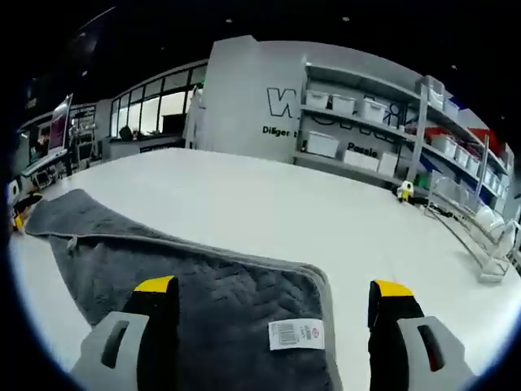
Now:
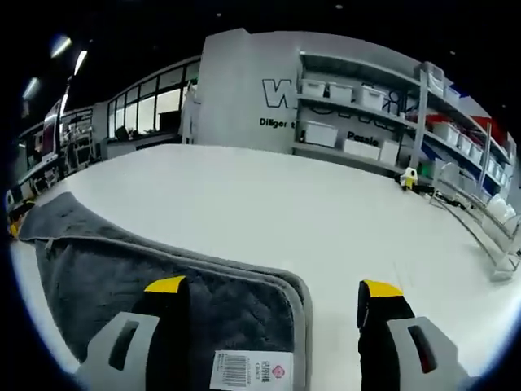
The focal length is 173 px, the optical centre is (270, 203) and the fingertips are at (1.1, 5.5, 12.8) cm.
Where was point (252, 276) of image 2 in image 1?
[287, 267]
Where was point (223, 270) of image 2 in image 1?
[264, 264]
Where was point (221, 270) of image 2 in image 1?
[263, 264]
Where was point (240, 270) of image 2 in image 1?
[277, 263]
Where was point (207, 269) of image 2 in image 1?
[250, 262]
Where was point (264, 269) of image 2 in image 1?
[293, 262]
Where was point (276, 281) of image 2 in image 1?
[305, 270]
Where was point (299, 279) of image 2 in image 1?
[320, 270]
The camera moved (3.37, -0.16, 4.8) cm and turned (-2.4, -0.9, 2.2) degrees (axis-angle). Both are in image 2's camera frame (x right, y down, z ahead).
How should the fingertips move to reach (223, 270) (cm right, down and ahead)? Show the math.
Match in image 1: (264, 264)
Lens distortion: small
Without the rotation = (264, 264) rotated by (2.4, 0.9, -2.2) degrees = (269, 256)
Shift in x = 269 - 223 = 46 px
Pixels from centre = 269 - 270 = -1 px
Depth = (focal length · move right - pixels from centre · move ahead) / shift = (173 · 3.37 - (-1) · 4.8) / 46 = (583.01 - (-4.8)) / 46 = 587.81 / 46 = 12.8 cm
Right of the camera ≈ -3.8 cm
Down from the camera ≈ 5.4 cm
From the fingertips = (right, down, depth) - fingertips = (-3.8, 5.4, 12.8) - (1.1, 5.5, 12.8) = (-4.9, -0.1, 0.0) cm
Would the fingertips close on that exact spot? maybe
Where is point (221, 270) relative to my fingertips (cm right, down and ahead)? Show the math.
Match in image 1: (263, 264)
Lens distortion: too large to triangulate
Estimated depth ≈ 13.5 cm
Right of the camera ≈ -4.1 cm
Down from the camera ≈ 5.7 cm
From the fingertips = (right, down, depth) - fingertips = (-4.1, 5.7, 13.5) - (1.1, 5.5, 12.8) = (-5.2, 0.2, 0.7) cm
Would the fingertips close on that exact spot? no
